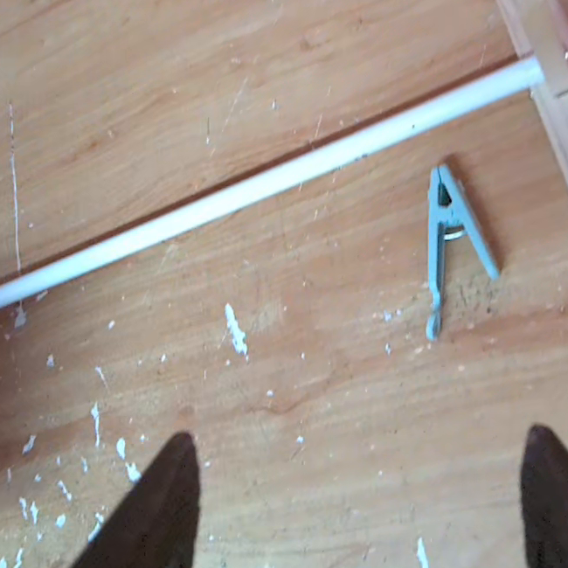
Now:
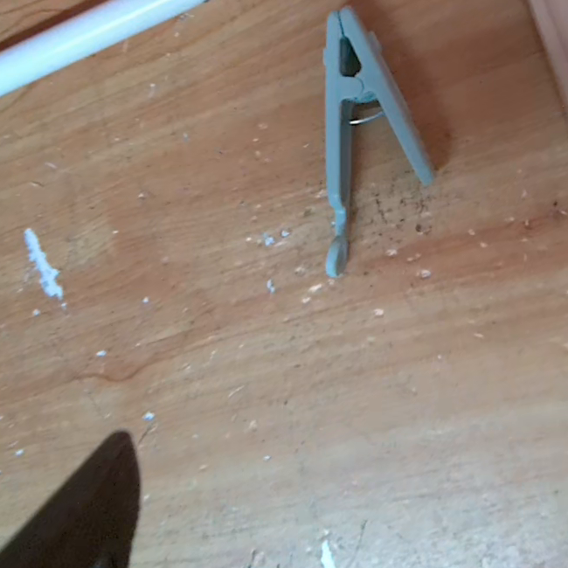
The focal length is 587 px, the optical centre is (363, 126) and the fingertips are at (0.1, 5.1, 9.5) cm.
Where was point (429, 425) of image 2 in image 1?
[496, 451]
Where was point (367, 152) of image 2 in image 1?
[455, 258]
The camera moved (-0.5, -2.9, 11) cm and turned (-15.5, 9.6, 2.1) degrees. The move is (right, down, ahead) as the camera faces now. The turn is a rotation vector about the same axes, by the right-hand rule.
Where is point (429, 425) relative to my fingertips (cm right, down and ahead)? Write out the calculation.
Same point in image 1: (496, 451)
Lens distortion: small
Corrected for the turn = (496, 451) rotated by (15.5, -9.6, -2.1) degrees = (395, 259)
Shift in y = 259 - 425 = -166 px
Pixels from centre = 259 - 126 = 133 px
Depth = (focal length * move down - pixels from centre * move ahead) / shift = (587 * (-2.9) - 133 * 11) / (-166) = (-1702.3 - 1463) / (-166) = -3165.3 / (-166) = 19.1 cm
Right of the camera ~ 2.1 cm
Down from the camera ~ 9.0 cm
Offset = (right, down, depth) - fingertips = (2.1, 9.0, 19.1) - (0.1, 5.1, 9.5) = (2.0, 3.9, 9.6) cm
Between the fingers? no
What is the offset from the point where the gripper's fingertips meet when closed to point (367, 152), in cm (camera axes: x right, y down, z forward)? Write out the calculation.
Same point in image 1: (455, 258)
Lens distortion: small, but non-square pixels can throw off triangulation
Depth by eye ~ 19.4 cm
Right of the camera = (x - centre x) * depth / focal length = (367 - 363) * 19.4 / 587 = 0.1 cm
Down from the camera = (y - centre y) * depth / focal length = (152 - 126) * 19.4 / 587 = 0.9 cm
Offset = (right, down, depth) - fingertips = (0.1, 0.9, 19.4) - (0.1, 5.1, 9.5) = (0.0, -4.2, 9.9) cm
Between the fingers? no
